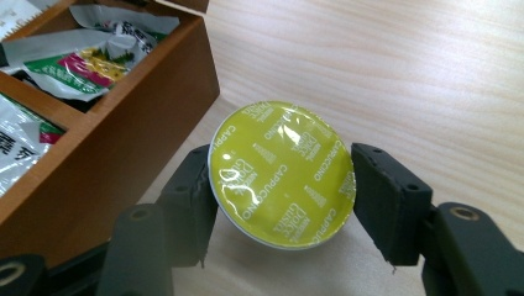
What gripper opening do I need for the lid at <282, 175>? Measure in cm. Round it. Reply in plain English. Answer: Edge to edge, the lid at <282, 175> spans 5 cm.
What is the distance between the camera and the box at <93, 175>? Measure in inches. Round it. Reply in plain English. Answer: From the lens, the box at <93, 175> is about 4 in away.
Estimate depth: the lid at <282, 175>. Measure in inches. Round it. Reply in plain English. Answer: From the viewpoint of this photo, the lid at <282, 175> is 3 in away.
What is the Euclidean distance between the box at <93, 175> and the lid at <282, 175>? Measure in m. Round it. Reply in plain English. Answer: The actual distance between the box at <93, 175> and the lid at <282, 175> is close to 0.07 m.
